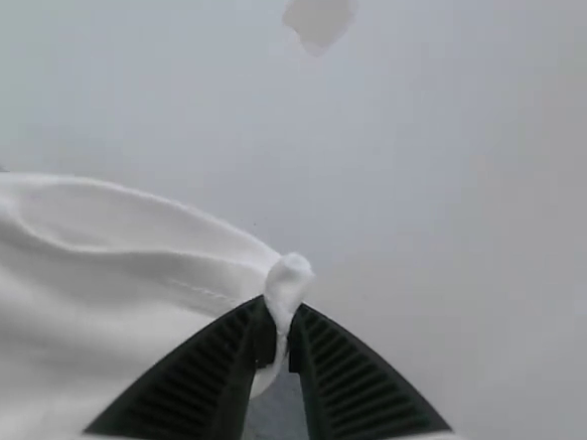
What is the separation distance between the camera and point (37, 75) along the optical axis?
0.48 meters

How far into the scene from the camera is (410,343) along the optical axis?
0.56 m

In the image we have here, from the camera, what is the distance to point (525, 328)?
0.51 m

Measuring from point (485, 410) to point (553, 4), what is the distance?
460mm

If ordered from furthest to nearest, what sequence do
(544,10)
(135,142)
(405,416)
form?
(135,142) → (544,10) → (405,416)

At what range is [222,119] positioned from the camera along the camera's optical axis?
507mm

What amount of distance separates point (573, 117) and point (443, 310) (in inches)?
9.92

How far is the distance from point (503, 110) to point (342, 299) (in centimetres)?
29.1

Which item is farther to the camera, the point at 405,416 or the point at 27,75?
the point at 27,75

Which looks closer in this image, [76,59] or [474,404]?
[76,59]

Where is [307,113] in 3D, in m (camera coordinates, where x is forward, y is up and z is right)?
(0.498, 0.117, 0.016)

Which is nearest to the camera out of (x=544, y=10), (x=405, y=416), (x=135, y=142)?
(x=405, y=416)

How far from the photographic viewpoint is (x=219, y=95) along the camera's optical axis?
49.3cm

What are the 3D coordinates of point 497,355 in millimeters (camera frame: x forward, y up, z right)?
(530, -161, 242)

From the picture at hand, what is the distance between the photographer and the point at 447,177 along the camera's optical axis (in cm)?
50.2

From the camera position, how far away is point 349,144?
0.51m

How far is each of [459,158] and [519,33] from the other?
13.5 centimetres

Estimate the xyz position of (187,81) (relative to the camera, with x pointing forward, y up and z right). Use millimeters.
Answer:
(486, 147, -112)

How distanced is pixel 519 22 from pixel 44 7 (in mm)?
466

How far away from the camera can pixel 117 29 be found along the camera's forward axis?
0.46 m

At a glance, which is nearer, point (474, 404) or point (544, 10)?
point (544, 10)

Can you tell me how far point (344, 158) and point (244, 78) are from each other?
14.1cm

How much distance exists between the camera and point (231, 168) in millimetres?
536
